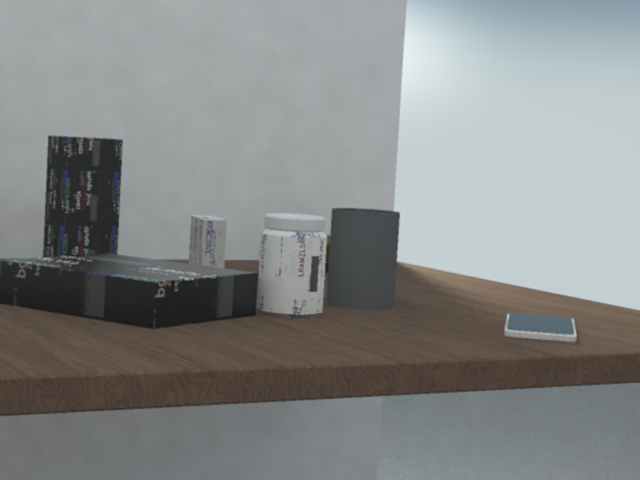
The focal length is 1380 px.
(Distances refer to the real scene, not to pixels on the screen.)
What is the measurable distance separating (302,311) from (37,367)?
412mm

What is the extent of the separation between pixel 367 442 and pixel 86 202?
0.74m

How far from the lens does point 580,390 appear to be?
18.913 feet

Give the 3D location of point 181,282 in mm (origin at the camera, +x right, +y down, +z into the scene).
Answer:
(-134, 41, 1341)

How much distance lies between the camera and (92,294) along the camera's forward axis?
1354mm

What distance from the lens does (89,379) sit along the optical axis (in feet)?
3.50

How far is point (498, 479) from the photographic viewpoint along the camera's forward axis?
4160 millimetres

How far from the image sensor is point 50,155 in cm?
170.7

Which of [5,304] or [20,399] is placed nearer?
[20,399]

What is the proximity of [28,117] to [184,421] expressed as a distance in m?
0.51

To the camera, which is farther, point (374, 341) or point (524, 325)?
point (524, 325)

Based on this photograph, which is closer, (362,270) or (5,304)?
(5,304)

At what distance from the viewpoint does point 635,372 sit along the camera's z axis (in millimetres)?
1346

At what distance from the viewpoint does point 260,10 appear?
206.2 centimetres

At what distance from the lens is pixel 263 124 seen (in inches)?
82.02

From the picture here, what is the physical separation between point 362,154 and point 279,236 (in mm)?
763

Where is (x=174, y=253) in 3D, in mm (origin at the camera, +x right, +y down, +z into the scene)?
(-214, 20, 2031)
